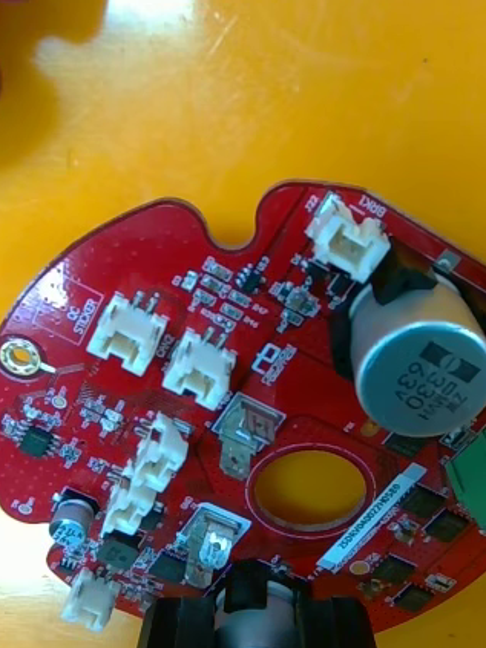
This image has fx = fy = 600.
### Work out whether the spot at pixel (284, 135) or the spot at pixel (445, 605) is the more distant one. Format: JSON
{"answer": "spot at pixel (445, 605)"}

### Find the distance between the round red circuit board at (275, 392) and the camera. In centimetres, please. Format: JSON
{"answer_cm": 9.3}

### Could you estimate how far the spot at pixel (82, 445) is from the camera in centimetres? Format: JSON
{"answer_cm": 9.7}

### What's the camera depth reading for the spot at pixel (230, 167) in centimetres? Format: JSON
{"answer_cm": 9.5}

### At what distance from the camera does the spot at pixel (469, 9) appear in centimetres? Format: JSON
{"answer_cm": 8.6}

### How far is the spot at pixel (183, 65) from where the picture was taken in centimetres? Format: JSON
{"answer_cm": 9.1}

